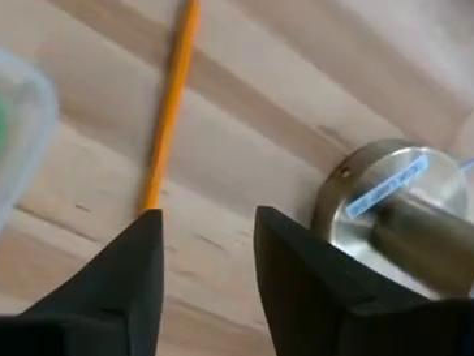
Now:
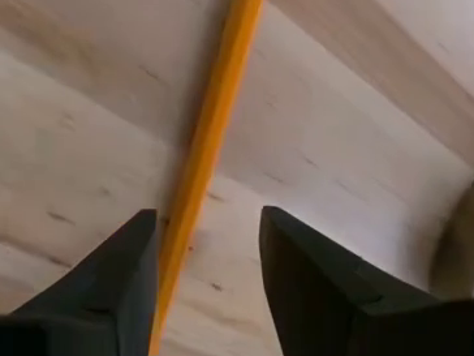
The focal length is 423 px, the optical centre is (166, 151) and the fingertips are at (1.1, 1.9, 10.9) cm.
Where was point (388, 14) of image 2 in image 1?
[255, 89]
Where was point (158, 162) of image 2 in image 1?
[133, 174]
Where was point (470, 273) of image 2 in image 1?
[324, 234]
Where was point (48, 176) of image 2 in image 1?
[76, 184]
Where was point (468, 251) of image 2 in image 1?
[323, 221]
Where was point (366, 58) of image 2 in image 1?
[246, 113]
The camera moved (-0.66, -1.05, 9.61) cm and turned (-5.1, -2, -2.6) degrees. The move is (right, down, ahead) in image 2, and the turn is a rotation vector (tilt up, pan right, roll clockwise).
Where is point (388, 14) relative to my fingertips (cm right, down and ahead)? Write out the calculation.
In image 1: (255, 89)
Lens distortion: small
Without the rotation = (255, 89) rotated by (5.1, 2, 2.6) degrees = (276, 54)
Parallax in x = 276 - 388 = -112 px
Pixels from centre = 276 - 166 = 110 px
Depth = (focal length · move right - pixels from centre · move ahead) / parallax = (423 · (-0.66) - 110 · 9.61) / (-112) = (-279.18 - 1057.1) / (-112) = -1336.28 / (-112) = 11.9 cm
Right of the camera = (x - centre x) · depth / focal length = (388 - 166) · 11.9 / 423 = 6.2 cm
Down from the camera = (y - centre y) · depth / focal length = (14 - 151) · 11.9 / 423 = -3.9 cm
From the fingertips = (right, down, depth) - fingertips = (6.2, -3.9, 11.9) - (1.1, 1.9, 10.9) = (5.1, -5.8, 1.0) cm
If I closed now, would that point be between the fingertips? no
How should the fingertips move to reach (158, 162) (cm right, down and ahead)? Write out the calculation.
In image 1: (133, 174)
Lens distortion: small
Without the rotation = (133, 174) rotated by (5.1, 2, 2.6) degrees = (148, 135)
Parallax in y = 135 - 162 = -27 px
Pixels from centre = 135 - 151 = -16 px
Depth = (focal length · move down - pixels from centre · move ahead) / parallax = (423 · (-1.05) - (-16) · 9.61) / (-27) = (-444.15 - (-153.76)) / (-27) = -290.39 / (-27) = 10.8 cm
Right of the camera = (x - centre x) · depth / focal length = (158 - 166) · 10.8 / 423 = -0.2 cm
Down from the camera = (y - centre y) · depth / focal length = (162 - 151) · 10.8 / 423 = 0.3 cm
From the fingertips = (right, down, depth) - fingertips = (-0.2, 0.3, 10.8) - (1.1, 1.9, 10.9) = (-1.3, -1.6, -0.1) cm
If I closed now, would that point be between the fingertips? maybe
